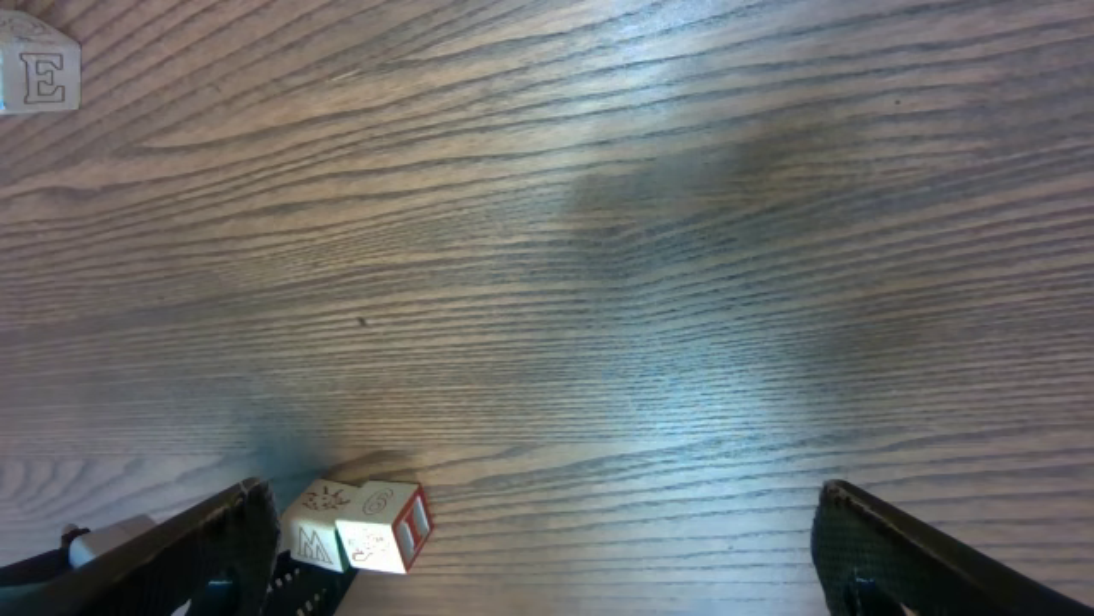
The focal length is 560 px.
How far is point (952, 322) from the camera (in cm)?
17.8
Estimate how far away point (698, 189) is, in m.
0.18
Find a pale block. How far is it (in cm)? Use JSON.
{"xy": [385, 522], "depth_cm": 25.0}
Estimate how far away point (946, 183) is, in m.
0.16
